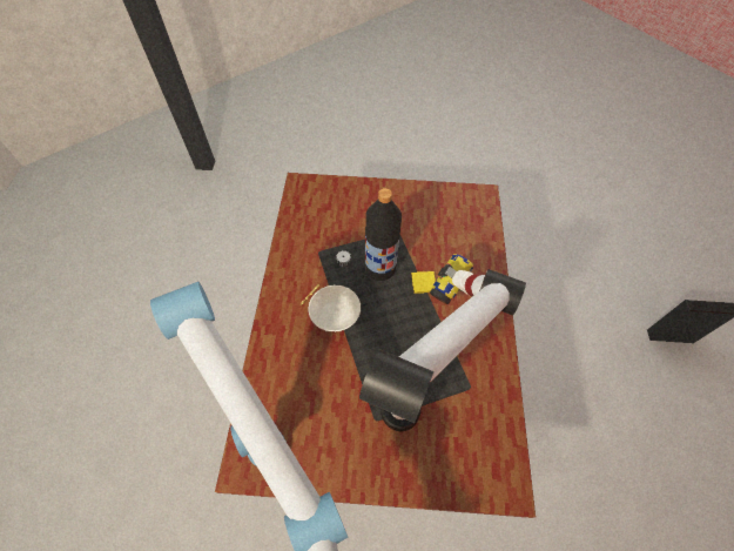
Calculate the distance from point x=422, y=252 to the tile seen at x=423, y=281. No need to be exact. 11 centimeters
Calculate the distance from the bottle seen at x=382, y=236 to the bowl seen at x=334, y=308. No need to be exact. 25 centimeters
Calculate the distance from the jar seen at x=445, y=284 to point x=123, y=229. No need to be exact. 198 centimeters
